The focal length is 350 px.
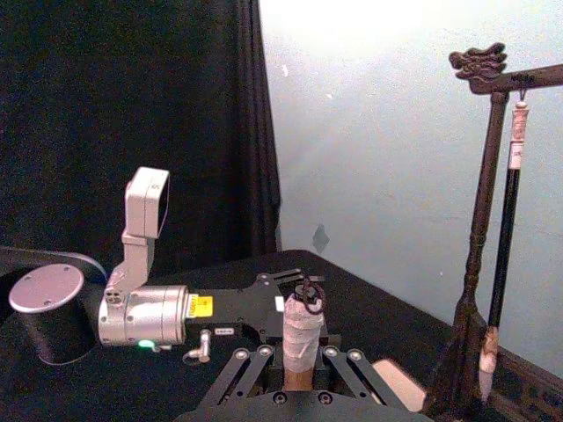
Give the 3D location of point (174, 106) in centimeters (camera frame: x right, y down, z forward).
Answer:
(-26.1, -26.1, 86.1)

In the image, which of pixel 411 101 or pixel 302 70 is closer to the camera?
pixel 411 101

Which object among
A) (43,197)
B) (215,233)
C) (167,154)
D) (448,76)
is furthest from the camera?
(215,233)

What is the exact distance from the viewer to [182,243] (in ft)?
3.025

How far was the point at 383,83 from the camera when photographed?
58.8 centimetres

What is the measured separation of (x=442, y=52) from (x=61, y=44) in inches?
29.21

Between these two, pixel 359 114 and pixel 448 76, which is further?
pixel 359 114

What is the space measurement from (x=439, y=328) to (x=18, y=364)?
618mm

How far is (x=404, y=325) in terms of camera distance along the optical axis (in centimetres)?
54.3

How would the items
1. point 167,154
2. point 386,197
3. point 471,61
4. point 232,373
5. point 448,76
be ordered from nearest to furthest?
point 232,373
point 471,61
point 448,76
point 386,197
point 167,154

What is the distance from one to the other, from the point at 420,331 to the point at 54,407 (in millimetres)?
499

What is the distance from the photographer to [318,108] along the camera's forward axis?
2.514ft

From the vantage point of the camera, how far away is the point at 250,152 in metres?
0.952

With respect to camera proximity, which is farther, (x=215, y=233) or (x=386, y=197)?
(x=215, y=233)

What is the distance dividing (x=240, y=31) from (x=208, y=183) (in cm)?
41.0

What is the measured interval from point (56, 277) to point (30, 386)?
229 millimetres

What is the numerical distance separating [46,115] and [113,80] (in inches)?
6.29

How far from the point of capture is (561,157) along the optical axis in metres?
0.379

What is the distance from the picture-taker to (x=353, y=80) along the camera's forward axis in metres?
0.652

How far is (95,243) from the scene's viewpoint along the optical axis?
81.5 centimetres

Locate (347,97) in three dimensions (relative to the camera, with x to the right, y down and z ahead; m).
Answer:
(0.133, -0.222, 0.672)

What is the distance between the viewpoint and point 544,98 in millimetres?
385

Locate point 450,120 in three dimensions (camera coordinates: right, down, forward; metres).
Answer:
(0.243, -0.129, 0.489)
